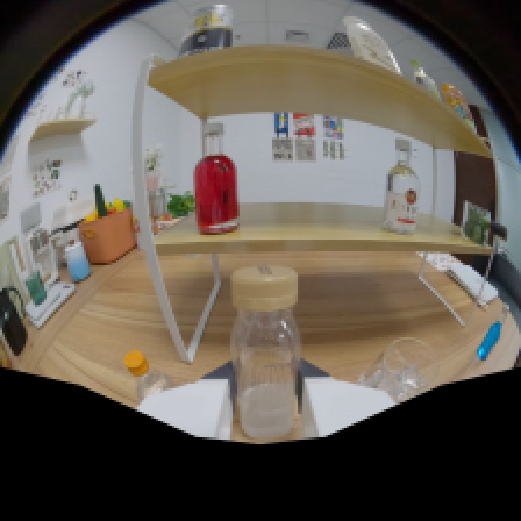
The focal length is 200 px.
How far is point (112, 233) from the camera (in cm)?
49.6
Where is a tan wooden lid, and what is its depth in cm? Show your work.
Position in the image: (257, 289)
Opposite edges: (233, 288), (296, 288)
Size in the image = 296 - 233 = 63 px
Actual size ≈ 2.9 cm
Depth = focal length * actual size / size in the image = 200 * 2.9 / 63 = 9.2 cm
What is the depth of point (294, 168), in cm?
177.0
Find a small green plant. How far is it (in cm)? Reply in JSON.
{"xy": [177, 205], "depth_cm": 124.0}
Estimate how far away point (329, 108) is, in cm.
22.2
